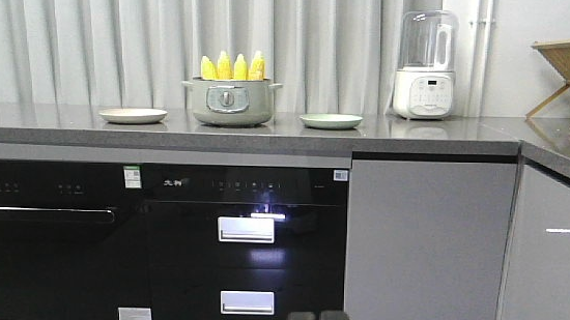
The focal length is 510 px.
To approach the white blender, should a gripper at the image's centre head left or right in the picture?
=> right
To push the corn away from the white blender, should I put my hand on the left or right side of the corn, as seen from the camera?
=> right
